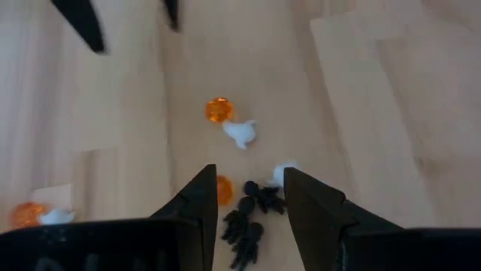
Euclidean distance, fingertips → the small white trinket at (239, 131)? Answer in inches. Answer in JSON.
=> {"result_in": 3}
